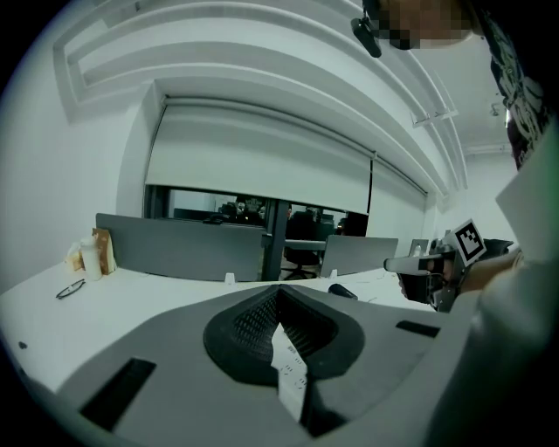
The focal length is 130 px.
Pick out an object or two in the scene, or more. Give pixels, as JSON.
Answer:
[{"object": "black hair dryer", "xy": [341, 293]}]

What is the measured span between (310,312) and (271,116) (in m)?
1.022

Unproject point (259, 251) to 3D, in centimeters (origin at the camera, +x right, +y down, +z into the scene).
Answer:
(-7.6, 12.1, 53.8)

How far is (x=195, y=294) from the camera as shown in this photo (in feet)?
1.329

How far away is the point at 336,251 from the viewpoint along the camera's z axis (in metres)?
0.664

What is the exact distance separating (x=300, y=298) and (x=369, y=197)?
132.7 cm

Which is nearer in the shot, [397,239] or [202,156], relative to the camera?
[202,156]

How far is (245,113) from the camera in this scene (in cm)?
70.5

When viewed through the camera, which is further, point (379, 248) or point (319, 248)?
point (319, 248)

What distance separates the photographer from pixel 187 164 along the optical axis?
65.4cm

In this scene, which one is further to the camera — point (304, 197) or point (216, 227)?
point (304, 197)

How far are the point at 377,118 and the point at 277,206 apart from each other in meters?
1.112

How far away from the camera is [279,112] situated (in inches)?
28.47

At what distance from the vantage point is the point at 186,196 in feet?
2.688

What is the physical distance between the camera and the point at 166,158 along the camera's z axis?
0.608 metres

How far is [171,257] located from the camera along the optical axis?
437 mm

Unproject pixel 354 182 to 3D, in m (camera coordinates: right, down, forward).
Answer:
(0.643, -0.333, 1.001)

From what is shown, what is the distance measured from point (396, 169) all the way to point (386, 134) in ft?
1.778
